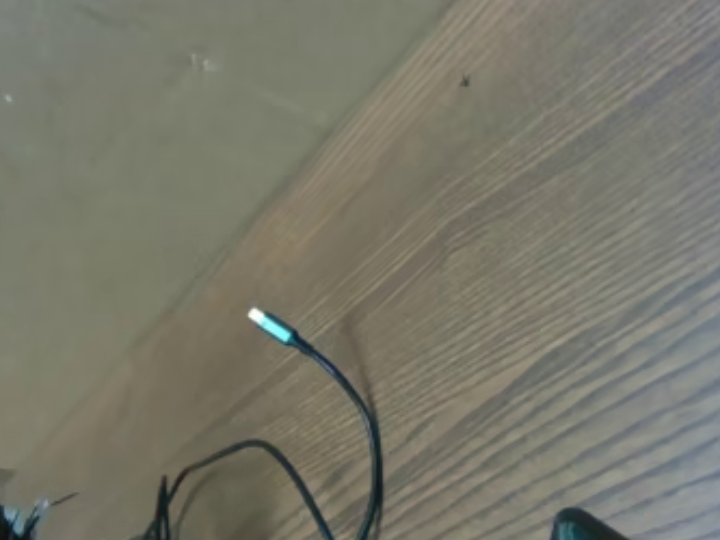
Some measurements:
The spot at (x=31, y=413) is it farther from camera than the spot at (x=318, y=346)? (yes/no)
Yes

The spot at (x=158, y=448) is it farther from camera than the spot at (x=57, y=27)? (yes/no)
Yes

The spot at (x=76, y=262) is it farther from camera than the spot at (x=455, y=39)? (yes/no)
Yes

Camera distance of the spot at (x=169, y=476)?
About 60.0 centimeters

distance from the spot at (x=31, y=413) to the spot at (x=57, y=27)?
About 60.1 centimeters

